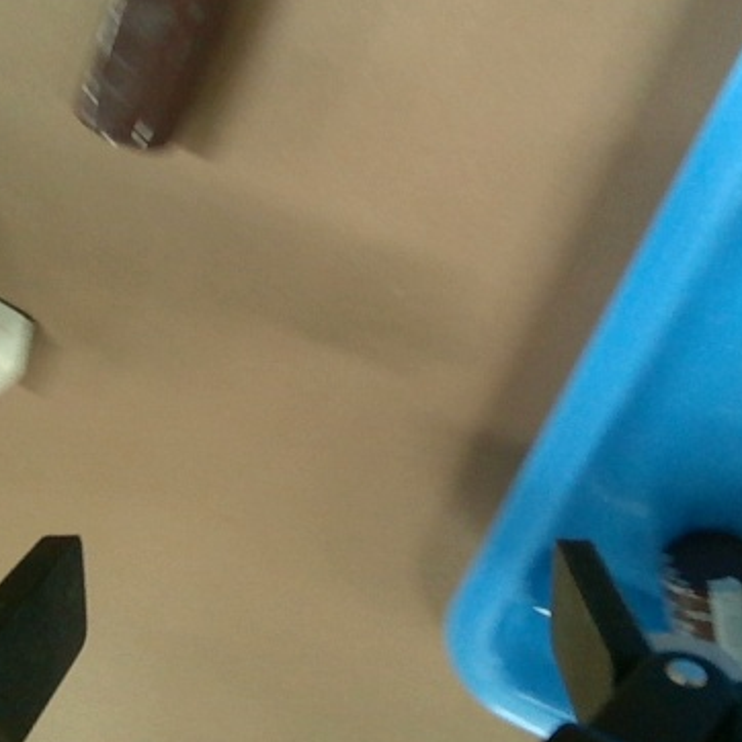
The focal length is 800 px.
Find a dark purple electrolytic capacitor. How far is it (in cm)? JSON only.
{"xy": [158, 31], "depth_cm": 21.2}
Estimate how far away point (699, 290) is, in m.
0.226
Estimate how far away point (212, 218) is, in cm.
25.5
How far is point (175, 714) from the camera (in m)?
0.334
